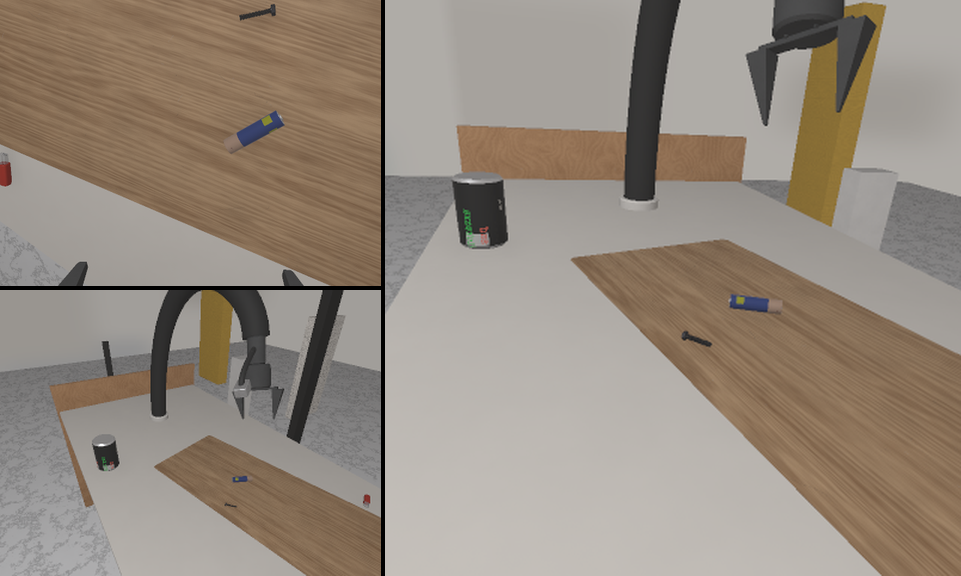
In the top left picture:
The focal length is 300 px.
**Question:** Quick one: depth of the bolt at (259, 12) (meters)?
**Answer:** approximately 0.30 m

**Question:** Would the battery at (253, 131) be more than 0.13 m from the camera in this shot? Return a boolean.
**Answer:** true

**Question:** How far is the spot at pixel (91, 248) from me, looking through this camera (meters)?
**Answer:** approximately 0.44 m

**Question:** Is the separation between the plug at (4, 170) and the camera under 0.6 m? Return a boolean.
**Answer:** true

